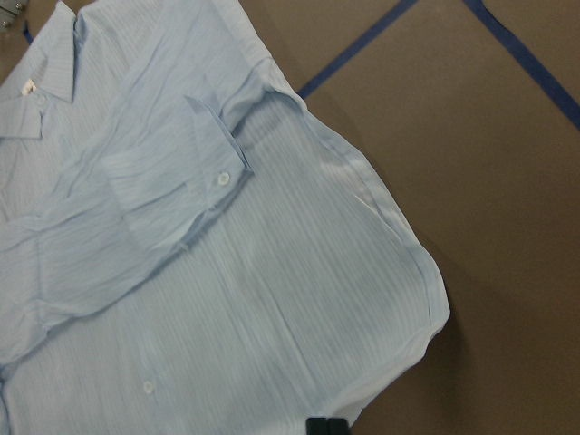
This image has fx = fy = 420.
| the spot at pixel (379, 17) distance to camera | 33.3 centimeters |
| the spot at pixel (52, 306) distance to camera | 47.4 centimeters |
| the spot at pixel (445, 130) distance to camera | 30.3 centimeters |
